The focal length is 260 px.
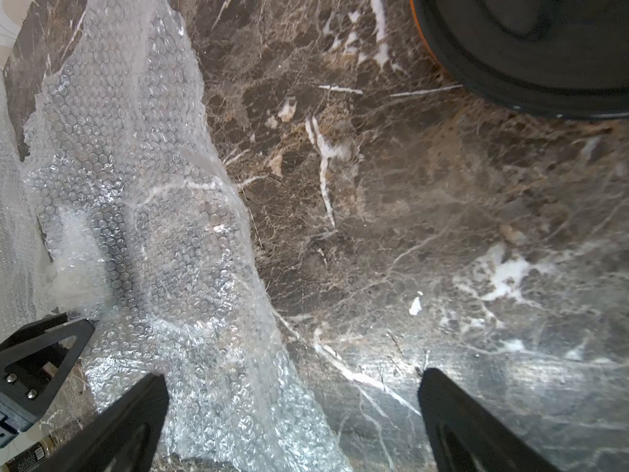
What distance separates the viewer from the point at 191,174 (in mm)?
234

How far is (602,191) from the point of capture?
0.127 meters

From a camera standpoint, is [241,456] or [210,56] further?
[241,456]

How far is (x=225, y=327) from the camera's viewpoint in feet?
0.781

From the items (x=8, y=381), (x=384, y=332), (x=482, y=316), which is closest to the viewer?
(x=482, y=316)

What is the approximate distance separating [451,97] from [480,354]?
13.0 cm

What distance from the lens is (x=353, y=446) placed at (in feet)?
0.645

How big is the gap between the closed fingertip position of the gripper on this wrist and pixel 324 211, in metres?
0.111

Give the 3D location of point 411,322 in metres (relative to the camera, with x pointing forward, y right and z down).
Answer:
(0.168, 0.058, 0.049)

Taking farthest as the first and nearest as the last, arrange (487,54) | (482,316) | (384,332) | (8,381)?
(8,381) → (384,332) → (482,316) → (487,54)

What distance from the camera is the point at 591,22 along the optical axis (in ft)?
0.369

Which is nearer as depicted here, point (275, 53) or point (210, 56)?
point (275, 53)

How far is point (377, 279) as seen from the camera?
174mm

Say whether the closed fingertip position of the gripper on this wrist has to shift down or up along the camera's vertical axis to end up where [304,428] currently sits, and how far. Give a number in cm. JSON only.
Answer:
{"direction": "down", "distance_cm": 9.4}

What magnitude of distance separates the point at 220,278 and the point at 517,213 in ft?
0.699

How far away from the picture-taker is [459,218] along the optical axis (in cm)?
15.1

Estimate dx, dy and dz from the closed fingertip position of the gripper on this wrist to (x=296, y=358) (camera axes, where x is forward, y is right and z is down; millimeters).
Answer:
(114, -8, 40)

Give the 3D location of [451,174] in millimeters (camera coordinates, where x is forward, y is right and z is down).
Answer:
(150, 73, -31)

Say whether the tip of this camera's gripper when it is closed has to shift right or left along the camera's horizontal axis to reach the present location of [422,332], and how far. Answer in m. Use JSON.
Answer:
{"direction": "right", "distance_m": 0.072}

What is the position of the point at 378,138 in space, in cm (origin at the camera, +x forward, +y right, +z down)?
(16.3, 3.7, -5.5)

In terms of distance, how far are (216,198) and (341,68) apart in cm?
13.5

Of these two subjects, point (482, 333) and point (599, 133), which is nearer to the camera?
point (599, 133)

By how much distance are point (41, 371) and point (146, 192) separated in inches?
7.30

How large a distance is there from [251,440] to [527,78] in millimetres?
304

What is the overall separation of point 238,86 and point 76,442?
0.210 meters

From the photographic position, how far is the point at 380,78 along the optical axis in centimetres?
15.8

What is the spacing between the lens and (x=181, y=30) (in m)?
0.215
